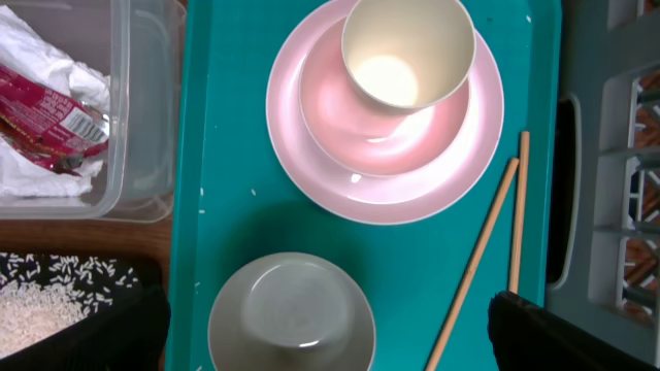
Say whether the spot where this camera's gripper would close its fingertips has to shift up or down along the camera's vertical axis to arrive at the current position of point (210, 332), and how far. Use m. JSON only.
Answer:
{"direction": "down", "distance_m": 0.069}

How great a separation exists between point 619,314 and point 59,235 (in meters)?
0.429

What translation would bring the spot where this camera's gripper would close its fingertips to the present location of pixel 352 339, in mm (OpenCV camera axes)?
(18, 87, 168)

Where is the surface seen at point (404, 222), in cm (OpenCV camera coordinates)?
(5.8, 2.8, 26.4)

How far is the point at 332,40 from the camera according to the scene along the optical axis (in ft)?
0.846

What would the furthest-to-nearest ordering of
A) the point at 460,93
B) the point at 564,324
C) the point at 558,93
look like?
the point at 558,93, the point at 460,93, the point at 564,324

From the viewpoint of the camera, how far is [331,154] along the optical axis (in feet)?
0.789

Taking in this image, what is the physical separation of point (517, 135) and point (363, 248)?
0.162m

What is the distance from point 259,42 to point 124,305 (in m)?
0.256

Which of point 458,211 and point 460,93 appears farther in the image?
point 458,211

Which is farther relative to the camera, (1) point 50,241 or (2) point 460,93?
(1) point 50,241

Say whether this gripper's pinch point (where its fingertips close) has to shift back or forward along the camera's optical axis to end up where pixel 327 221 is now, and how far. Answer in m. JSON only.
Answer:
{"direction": "forward", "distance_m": 0.188}

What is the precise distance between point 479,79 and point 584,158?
97mm

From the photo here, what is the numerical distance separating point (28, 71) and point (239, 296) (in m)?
0.230

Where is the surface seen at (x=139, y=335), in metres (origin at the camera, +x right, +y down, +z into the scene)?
(-0.047, 0.036, 0.081)

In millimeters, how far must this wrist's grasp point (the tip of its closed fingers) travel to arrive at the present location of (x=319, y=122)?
184

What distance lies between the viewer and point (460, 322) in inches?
11.12

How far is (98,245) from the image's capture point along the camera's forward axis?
0.287 m

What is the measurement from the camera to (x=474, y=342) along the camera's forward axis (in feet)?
0.925

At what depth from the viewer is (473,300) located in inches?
11.11

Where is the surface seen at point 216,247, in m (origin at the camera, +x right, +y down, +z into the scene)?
(-0.098, 0.052, 0.284)

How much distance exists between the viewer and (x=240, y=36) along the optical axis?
0.284 metres

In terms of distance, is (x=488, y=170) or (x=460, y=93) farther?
(x=488, y=170)

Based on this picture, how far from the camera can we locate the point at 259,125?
0.284 m

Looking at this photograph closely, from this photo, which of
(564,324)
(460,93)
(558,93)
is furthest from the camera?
(558,93)

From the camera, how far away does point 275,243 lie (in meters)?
0.284

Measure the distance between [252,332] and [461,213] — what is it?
0.201 m
